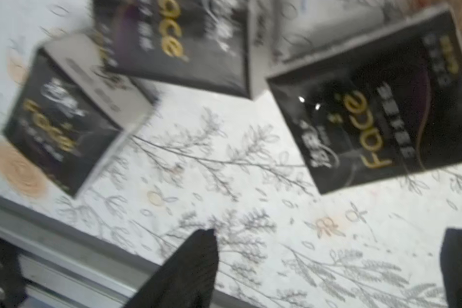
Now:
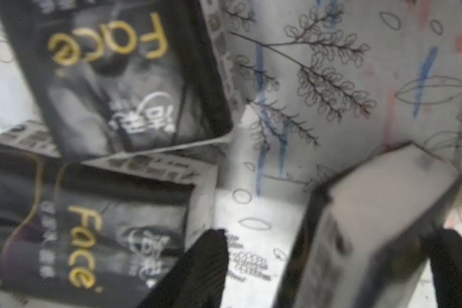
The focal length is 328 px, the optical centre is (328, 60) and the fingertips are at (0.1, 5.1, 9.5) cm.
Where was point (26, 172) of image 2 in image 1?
out of view
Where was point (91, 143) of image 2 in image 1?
out of view
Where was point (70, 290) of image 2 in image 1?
[164, 59]
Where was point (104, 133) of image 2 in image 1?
out of view
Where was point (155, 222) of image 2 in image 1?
out of view
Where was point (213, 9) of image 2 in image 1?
out of view
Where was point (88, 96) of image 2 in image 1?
out of view
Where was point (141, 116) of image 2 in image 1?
out of view
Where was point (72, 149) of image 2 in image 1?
out of view
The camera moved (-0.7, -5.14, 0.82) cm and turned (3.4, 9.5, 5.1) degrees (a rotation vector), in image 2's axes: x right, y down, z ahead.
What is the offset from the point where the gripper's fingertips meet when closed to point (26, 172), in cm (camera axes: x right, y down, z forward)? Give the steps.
In image 1: out of view, so can't triangulate
Depth ≈ 8.9 cm
Right of the camera = (x − centre x) × depth ÷ focal length = (26 − 328) × 8.9 ÷ 328 = -8.2 cm
Down from the camera = (y − centre y) × depth ÷ focal length = (172 − 60) × 8.9 ÷ 328 = 3.0 cm
From the fingertips = (right, down, depth) − fingertips = (-8.2, 3.0, 8.9) − (0.1, 5.1, 9.5) = (-8.3, -2.1, -0.6) cm
Would the fingertips close on that exact spot? no
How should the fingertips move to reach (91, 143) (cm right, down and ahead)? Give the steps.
In image 1: out of view, so can't triangulate
Depth ≈ 8.3 cm
Right of the camera = (x − centre x) × depth ÷ focal length = (91 − 328) × 8.3 ÷ 328 = -6.0 cm
Down from the camera = (y − centre y) × depth ÷ focal length = (143 − 60) × 8.3 ÷ 328 = 2.1 cm
From the fingertips = (right, down, depth) − fingertips = (-6.0, 2.1, 8.3) − (0.1, 5.1, 9.5) = (-6.1, -3.0, -1.2) cm
Would the fingertips close on that exact spot? no
